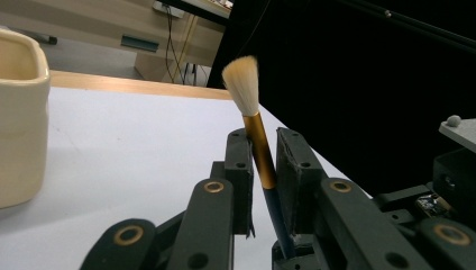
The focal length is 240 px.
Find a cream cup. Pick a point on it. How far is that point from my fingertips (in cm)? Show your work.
Where the fingertips would meet: pixel (258, 151), depth ≈ 11.4 cm
Cream cup: pixel (19, 118), depth ≈ 14.6 cm
Forward = object depth - fingertip depth = 14.6 - 11.4 = 3.2 cm
Right of the fingertips ≈ -14.2 cm
Down from the fingertips ≈ -1.7 cm
Total distance = sqrt(forward^2 + right^2 + down^2) = sqrt(3.2^2 + (-14.2)^2 + (-1.7)^2) = 14.7 cm
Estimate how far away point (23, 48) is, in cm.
18.3
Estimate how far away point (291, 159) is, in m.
0.08
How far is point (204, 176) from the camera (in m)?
0.31
